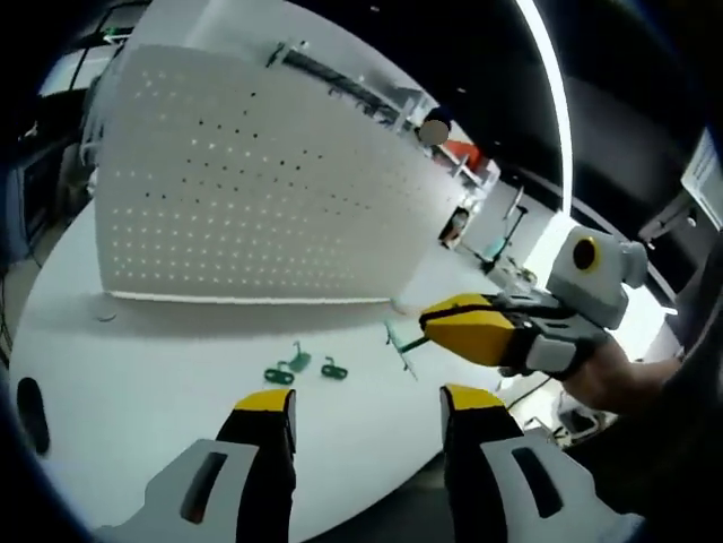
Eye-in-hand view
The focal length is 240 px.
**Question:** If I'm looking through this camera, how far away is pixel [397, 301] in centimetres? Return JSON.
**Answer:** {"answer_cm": 70.3}

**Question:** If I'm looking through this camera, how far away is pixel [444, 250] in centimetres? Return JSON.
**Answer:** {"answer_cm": 184.6}

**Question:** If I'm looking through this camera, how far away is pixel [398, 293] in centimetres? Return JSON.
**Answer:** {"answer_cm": 69.0}

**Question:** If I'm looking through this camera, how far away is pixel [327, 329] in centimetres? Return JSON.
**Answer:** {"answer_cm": 45.8}

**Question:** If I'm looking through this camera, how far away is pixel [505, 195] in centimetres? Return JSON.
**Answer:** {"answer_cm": 452.0}

